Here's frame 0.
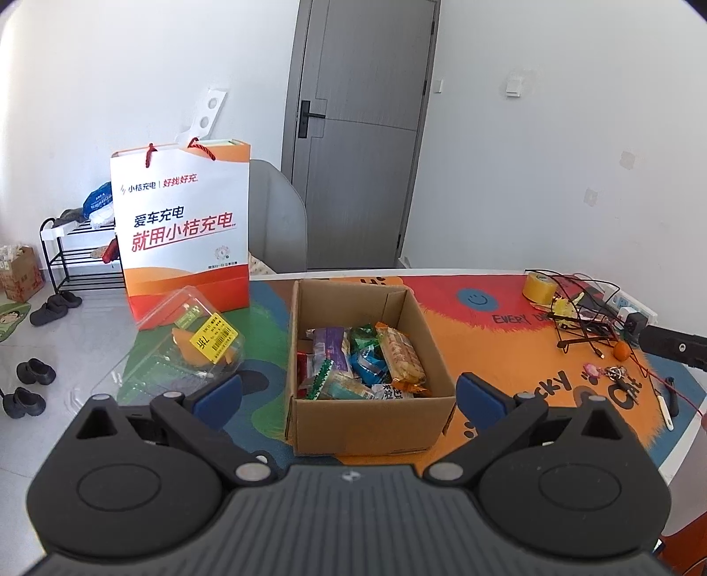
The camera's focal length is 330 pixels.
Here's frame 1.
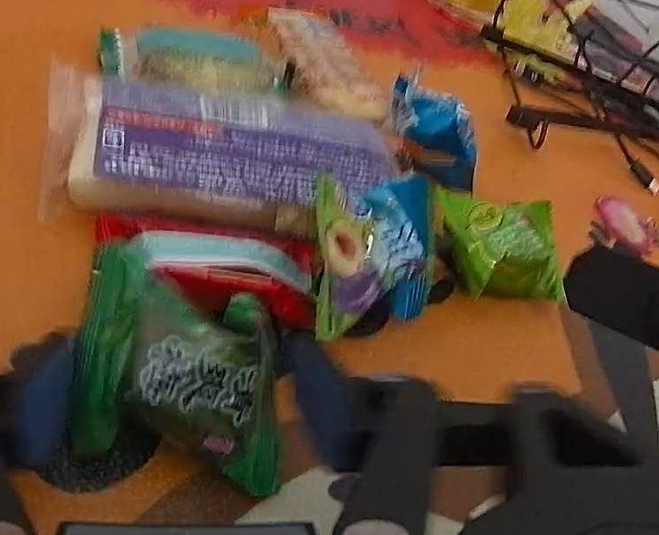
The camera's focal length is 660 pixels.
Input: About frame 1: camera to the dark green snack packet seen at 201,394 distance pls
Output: Around 13.4cm.
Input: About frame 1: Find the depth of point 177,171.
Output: Around 19.0cm.
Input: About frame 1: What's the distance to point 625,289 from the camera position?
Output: Around 15.4cm.
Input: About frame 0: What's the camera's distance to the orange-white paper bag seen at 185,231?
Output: Around 41.2cm.
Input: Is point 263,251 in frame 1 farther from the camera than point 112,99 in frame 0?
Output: No.
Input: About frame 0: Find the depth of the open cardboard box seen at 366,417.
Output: Around 27.3cm.
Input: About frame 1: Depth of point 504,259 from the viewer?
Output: Around 23.0cm.
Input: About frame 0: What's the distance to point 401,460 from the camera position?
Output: Around 32.2cm.
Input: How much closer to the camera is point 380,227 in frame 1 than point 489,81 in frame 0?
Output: 102.8cm.
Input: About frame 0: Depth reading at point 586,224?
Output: Around 87.9cm.
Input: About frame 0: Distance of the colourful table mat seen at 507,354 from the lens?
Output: Around 50.0cm.
